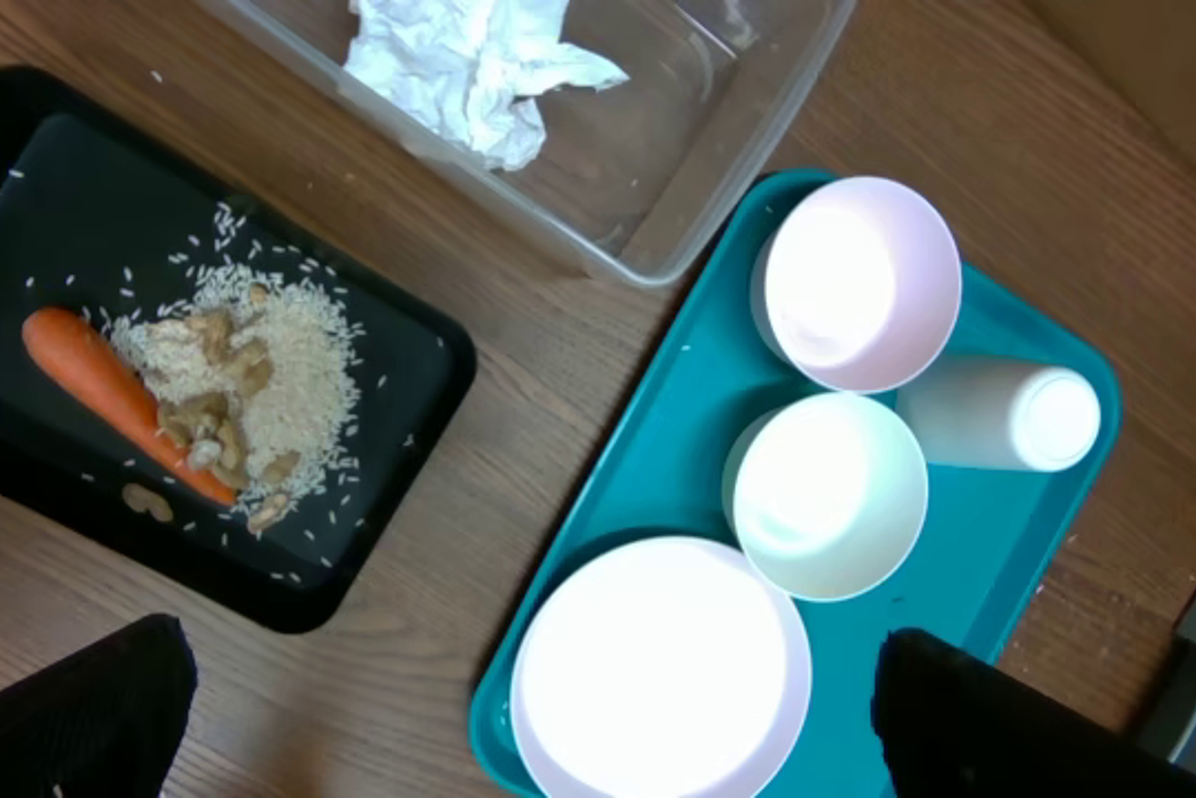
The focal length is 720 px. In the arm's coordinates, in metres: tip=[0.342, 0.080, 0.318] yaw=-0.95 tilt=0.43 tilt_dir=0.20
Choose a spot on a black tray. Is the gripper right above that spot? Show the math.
Black tray: pixel (54, 198)
Where the gripper would land: (432, 424)
Gap right in the picture ≈ -0.196 m
Gap up in the picture ≈ 0.118 m
Picture right, in the arm's axes = (cos(yaw), sin(yaw)) = (cos(-0.95), sin(-0.95)) = (0.582, -0.813)
Picture up, in the arm's axes = (-sin(yaw), cos(yaw)) = (0.813, 0.582)
Move = gap right × picture right + gap up × picture up = -0.196 × (0.582, -0.813) + 0.118 × (0.813, 0.582) = (-0.018, 0.228) m
Target = tip + move = (0.342, 0.080) + (-0.018, 0.228) = (0.324, 0.308) m
Length of the move = √((-0.018)² + 0.228²) = 0.229 m
Lined up (within 0.02 m)? 0.229 ≥ 0.02, so no
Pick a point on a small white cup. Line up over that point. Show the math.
Small white cup: pixel (827, 466)
Where the gripper would land: (432, 424)
Gap right in the picture ≈ 0.237 m
Gap up in the picture ≈ -0.026 m
Picture right, in the arm's axes = (cos(yaw), sin(yaw)) = (cos(-0.95), sin(-0.95)) = (0.582, -0.813)
Picture up, in the arm's axes = (-sin(yaw), cos(yaw)) = (0.813, 0.582)
Move = gap right × picture right + gap up × picture up = 0.237 × (0.582, -0.813) + (-0.026) × (0.813, 0.582) = (0.117, -0.208) m
Target = tip + move = (0.342, 0.080) + (0.117, -0.208) = (0.459, -0.128) m
Length of the move = √(0.117² + (-0.208)²) = 0.239 m
Lined up before the move (within 0.02 m)? 0.239 ≥ 0.02, so no
